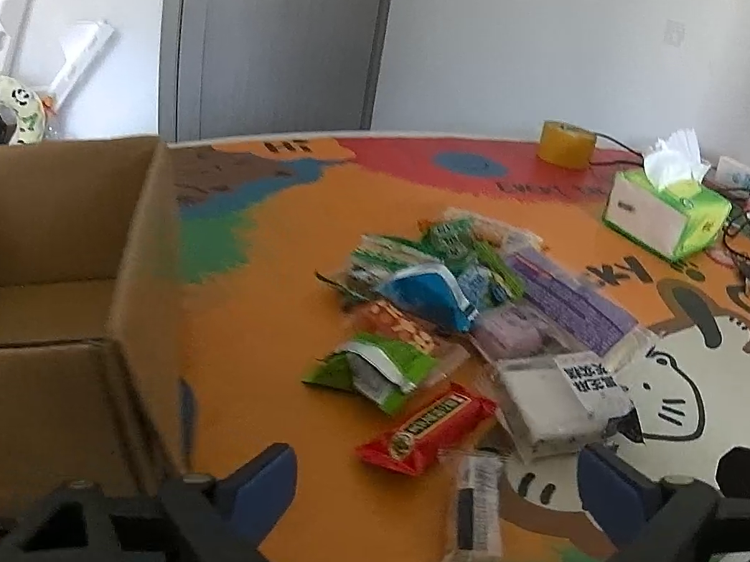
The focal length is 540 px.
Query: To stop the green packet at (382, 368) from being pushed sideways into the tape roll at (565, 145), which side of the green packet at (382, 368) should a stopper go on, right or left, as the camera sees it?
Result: Right.
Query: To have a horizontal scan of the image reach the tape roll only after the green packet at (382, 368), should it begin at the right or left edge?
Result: Left.
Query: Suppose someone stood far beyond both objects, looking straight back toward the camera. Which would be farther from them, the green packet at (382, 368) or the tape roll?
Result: The green packet.
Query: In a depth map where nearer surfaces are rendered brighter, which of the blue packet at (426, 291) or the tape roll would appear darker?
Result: The tape roll.
